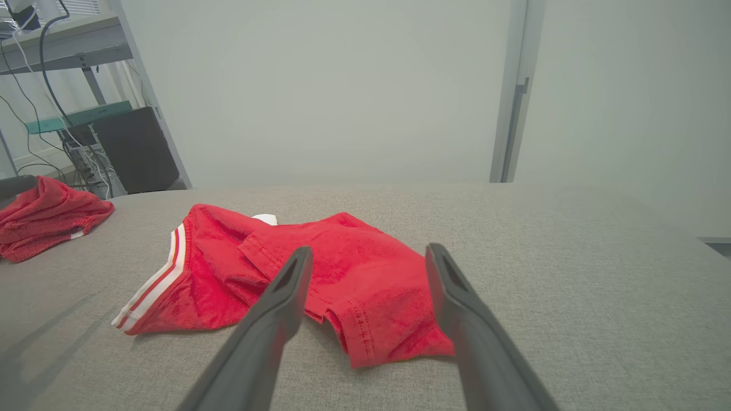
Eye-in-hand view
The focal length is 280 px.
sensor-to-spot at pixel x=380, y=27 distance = 0.646m
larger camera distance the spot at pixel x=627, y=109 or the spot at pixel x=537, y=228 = The spot at pixel x=627, y=109
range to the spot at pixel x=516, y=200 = 0.410m
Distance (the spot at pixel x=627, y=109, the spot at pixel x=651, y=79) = 0.074m
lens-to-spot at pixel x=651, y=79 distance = 0.599m
